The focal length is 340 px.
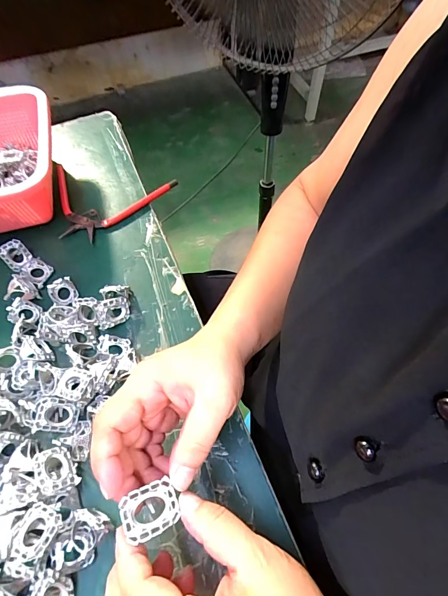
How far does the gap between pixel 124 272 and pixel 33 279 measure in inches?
3.78

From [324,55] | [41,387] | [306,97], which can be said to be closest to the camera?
[41,387]

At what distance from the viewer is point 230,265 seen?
1217mm

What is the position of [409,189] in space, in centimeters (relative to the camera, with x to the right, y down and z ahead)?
(9.2, -5.4, 16.7)

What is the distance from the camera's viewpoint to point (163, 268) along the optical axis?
368 millimetres

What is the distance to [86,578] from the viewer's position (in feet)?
0.771

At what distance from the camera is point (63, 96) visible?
5.876ft

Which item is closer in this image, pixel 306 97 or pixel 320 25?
pixel 320 25

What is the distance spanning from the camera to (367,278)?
0.175m

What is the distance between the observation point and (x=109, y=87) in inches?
70.79

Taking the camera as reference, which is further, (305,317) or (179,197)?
(179,197)

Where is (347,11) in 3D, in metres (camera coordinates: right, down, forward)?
(0.186, -0.432, 0.507)

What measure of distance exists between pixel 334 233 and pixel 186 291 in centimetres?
18.1

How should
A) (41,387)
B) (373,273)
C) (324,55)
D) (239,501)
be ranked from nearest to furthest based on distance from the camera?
1. (373,273)
2. (239,501)
3. (41,387)
4. (324,55)

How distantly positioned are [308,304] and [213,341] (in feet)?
0.242

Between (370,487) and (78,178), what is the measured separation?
18.18 inches

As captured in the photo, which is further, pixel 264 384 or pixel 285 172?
pixel 285 172

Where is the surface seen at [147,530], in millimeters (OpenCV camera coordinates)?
(-42, 129, 185)

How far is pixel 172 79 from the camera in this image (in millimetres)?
1847

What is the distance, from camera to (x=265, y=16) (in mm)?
573

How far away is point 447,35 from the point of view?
158 mm

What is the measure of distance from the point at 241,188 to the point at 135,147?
0.538m

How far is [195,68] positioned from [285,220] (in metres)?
2.032
